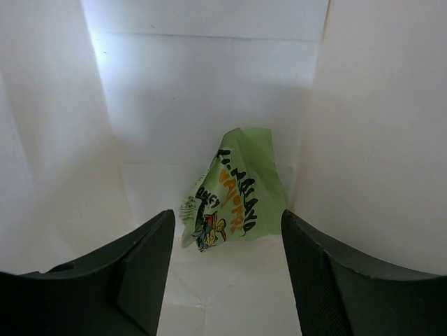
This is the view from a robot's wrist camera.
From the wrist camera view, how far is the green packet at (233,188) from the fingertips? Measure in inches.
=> 0.6
